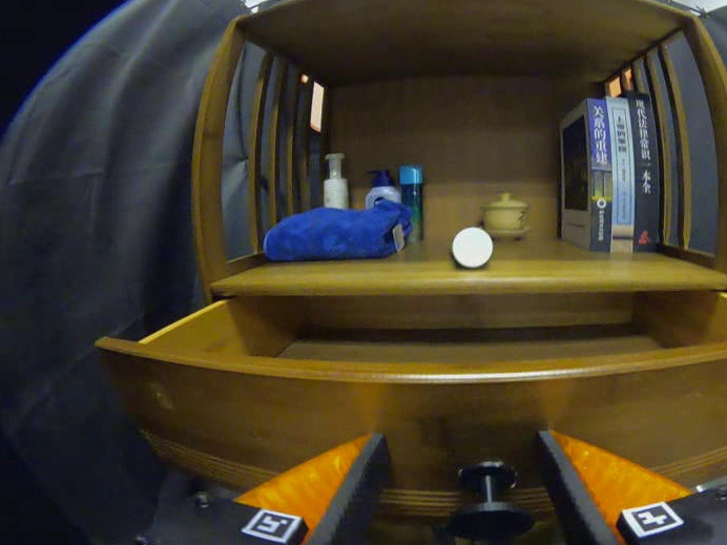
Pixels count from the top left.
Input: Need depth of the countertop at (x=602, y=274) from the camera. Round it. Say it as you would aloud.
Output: Twenty-six centimetres.
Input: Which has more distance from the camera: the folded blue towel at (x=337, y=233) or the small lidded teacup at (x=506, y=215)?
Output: The small lidded teacup.
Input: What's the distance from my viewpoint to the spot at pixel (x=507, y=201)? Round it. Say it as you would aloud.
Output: Fifty-one centimetres.
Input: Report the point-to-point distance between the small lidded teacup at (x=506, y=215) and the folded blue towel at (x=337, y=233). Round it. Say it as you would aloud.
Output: Twenty-seven centimetres.
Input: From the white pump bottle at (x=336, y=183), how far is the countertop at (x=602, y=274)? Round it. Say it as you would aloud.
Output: Forty-nine centimetres.
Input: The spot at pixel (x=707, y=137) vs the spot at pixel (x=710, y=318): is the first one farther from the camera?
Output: Yes.
